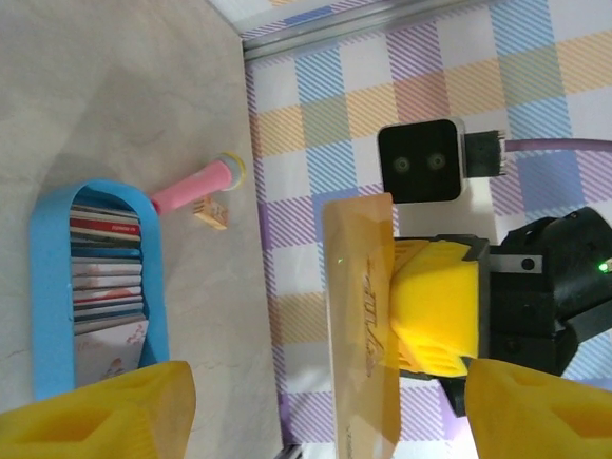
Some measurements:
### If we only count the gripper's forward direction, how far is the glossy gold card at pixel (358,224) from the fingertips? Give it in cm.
I'd say 2.8 centimetres.

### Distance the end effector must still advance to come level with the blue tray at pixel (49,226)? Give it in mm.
Around 195 millimetres to go.

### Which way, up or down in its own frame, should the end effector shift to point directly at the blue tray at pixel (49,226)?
Move the gripper down.

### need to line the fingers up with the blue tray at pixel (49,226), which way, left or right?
Should be left.

